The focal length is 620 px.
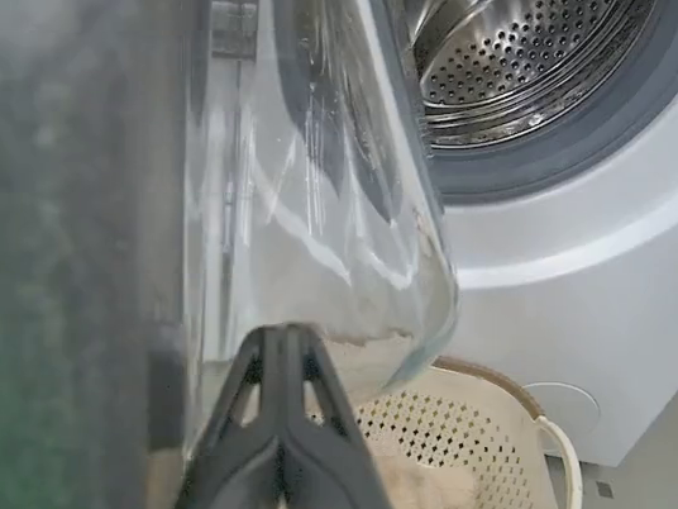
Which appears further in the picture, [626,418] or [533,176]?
[626,418]

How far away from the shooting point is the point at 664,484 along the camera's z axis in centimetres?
73.9

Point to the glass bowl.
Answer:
(329, 160)

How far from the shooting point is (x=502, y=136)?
1.808 ft

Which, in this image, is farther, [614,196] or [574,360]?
[574,360]

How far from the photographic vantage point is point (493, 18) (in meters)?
0.82

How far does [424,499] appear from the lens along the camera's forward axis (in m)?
0.54

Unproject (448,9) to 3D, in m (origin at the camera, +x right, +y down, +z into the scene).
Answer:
(0.137, -0.309, 0.821)

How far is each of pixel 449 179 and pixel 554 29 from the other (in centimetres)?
38.2

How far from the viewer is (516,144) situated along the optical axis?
545 millimetres

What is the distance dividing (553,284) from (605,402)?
170mm

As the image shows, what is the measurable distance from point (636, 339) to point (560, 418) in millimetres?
125

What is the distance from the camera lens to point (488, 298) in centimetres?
58.4

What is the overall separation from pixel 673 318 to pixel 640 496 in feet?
0.89

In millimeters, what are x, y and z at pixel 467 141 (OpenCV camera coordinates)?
(111, -98, 563)

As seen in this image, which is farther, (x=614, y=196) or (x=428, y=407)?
(x=428, y=407)

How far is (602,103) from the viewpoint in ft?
1.69

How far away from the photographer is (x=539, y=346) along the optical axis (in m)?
0.61
